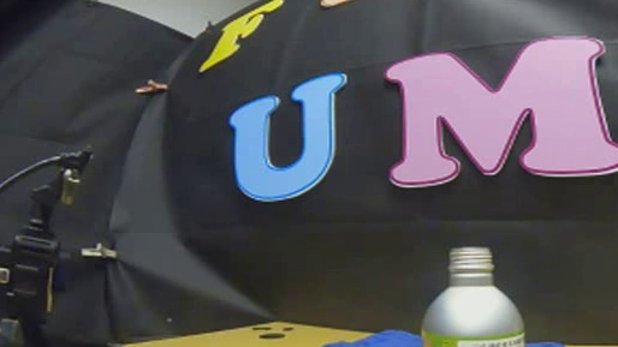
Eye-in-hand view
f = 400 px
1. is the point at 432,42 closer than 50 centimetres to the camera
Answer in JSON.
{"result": false}
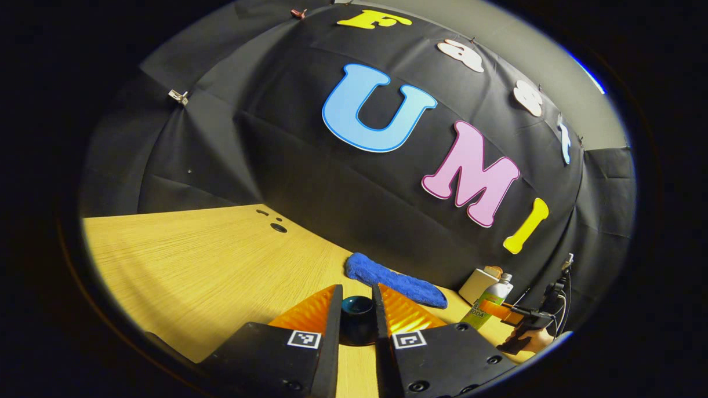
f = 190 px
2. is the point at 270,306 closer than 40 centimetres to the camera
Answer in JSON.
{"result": true}
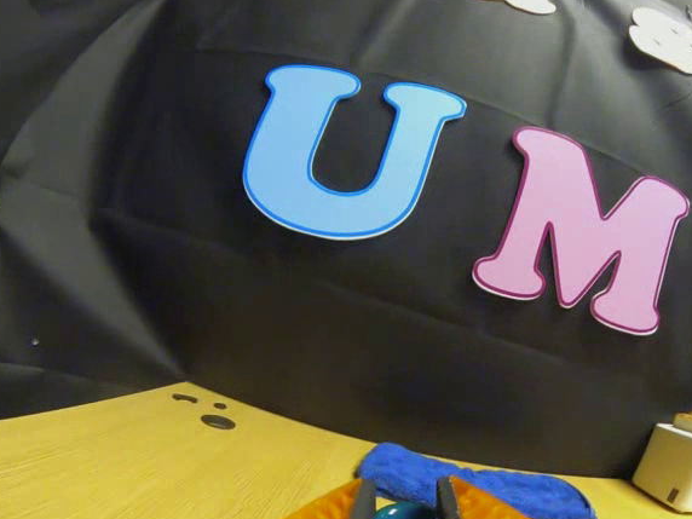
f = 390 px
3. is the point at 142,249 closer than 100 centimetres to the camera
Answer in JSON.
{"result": true}
